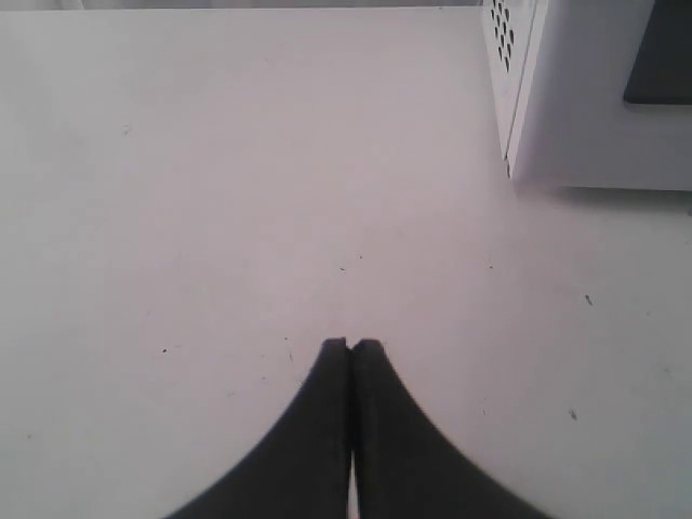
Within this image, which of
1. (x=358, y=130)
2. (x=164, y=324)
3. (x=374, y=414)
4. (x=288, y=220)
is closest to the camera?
(x=374, y=414)

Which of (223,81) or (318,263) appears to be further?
(223,81)

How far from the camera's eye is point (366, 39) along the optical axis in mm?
589

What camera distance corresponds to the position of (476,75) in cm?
50.1

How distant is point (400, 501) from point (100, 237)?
32.3 cm

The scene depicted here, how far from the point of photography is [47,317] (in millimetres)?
288

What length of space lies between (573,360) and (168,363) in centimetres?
19.6

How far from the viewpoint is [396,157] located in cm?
39.9

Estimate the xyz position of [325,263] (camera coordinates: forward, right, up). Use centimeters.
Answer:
(31.4, -1.1, -1.6)

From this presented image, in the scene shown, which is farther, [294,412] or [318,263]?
[318,263]

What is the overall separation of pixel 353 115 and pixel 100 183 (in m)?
0.21

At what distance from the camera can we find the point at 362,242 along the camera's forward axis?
1.074ft

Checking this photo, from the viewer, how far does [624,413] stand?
23.4 centimetres

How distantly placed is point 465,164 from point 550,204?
69 millimetres

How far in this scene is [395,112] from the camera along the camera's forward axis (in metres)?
0.45

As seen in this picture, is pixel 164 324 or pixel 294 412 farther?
pixel 164 324

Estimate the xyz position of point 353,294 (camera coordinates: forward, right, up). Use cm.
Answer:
(29.4, 0.5, -3.3)

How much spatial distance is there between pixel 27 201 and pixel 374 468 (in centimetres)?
37.9

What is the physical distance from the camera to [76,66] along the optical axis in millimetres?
557

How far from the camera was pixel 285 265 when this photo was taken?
314 millimetres

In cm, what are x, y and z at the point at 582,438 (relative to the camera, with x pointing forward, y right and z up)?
(22.6, 10.0, -8.5)

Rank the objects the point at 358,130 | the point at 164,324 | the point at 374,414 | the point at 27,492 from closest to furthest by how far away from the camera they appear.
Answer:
1. the point at 374,414
2. the point at 27,492
3. the point at 164,324
4. the point at 358,130

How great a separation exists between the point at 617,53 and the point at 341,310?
0.626ft
